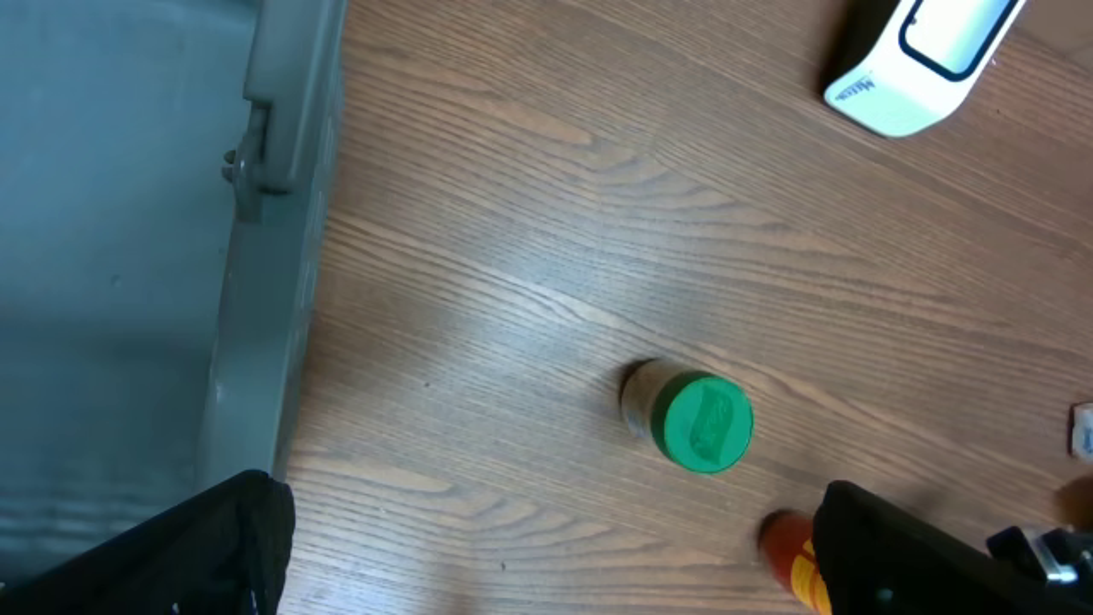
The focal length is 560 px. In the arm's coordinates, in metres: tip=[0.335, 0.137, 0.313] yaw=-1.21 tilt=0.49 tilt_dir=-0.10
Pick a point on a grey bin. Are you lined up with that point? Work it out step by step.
Grey bin: at (161, 255)
Spot straight below the gripper: (447, 343)
Gap right in the image ≈ -0.185 m
Gap up in the image ≈ 0.060 m
Image right, in the arm's axes = (cos(yaw), sin(yaw)) = (cos(-1.21), sin(-1.21)) = (0.353, -0.936)
Image up, in the arm's axes = (-sin(yaw), cos(yaw)) = (0.936, 0.353)
Move = gap right × image right + gap up × image up = -0.185 × (0.353, -0.936) + 0.060 × (0.936, 0.353) = (-0.009, 0.194) m
Goal = tip + move = (0.335, 0.137) + (-0.009, 0.194) = (0.326, 0.331) m
Length of the move = √((-0.009)² + 0.194²) = 0.194 m
Lined up (within 0.02 m)? 0.194 ≥ 0.02, so no
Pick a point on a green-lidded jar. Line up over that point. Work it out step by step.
Green-lidded jar: at (685, 407)
Spot straight below the gripper: (447, 343)
Gap right in the image ≈ 0.149 m
Gap up in the image ≈ -0.036 m
Image right, in the arm's axes = (cos(yaw), sin(yaw)) = (cos(-1.21), sin(-1.21)) = (0.353, -0.936)
Image up, in the arm's axes = (-sin(yaw), cos(yaw)) = (0.936, 0.353)
Move = gap right × image right + gap up × image up = 0.149 × (0.353, -0.936) + (-0.036) × (0.936, 0.353) = (0.019, -0.152) m
Goal = tip + move = (0.335, 0.137) + (0.019, -0.152) = (0.354, -0.015) m
Length of the move = √(0.019² + (-0.152)²) = 0.153 m
Lined up before moving (within 0.02 m)? 0.153 ≥ 0.02, so no
